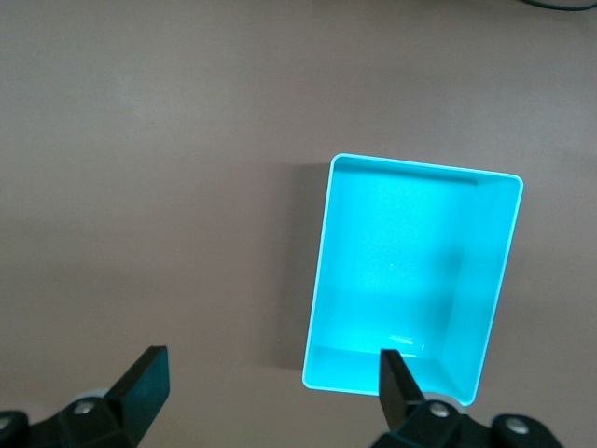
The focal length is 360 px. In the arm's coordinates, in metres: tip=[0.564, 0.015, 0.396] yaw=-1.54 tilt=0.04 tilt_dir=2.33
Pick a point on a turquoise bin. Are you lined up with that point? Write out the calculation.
Turquoise bin: at (417, 233)
Where the gripper would land: (298, 227)
Offset right in the image ≈ 0.184 m
Offset up in the image ≈ -0.012 m
Image right, in the arm's axes = (cos(yaw), sin(yaw)) = (cos(-1.54), sin(-1.54)) = (0.031, -1.000)
Image up, in the arm's axes = (-sin(yaw), cos(yaw)) = (1.000, 0.031)
Move = offset right × image right + offset up × image up = 0.184 × (0.031, -1.000) + (-0.012) × (1.000, 0.031) = (-0.006, -0.184) m
Target = tip + move = (0.564, 0.015) + (-0.006, -0.184) = (0.558, -0.169) m
Distance to move = √((-0.006)² + (-0.184)²) = 0.184 m
Lined up (within 0.02 m)? 0.184 ≥ 0.02, so no
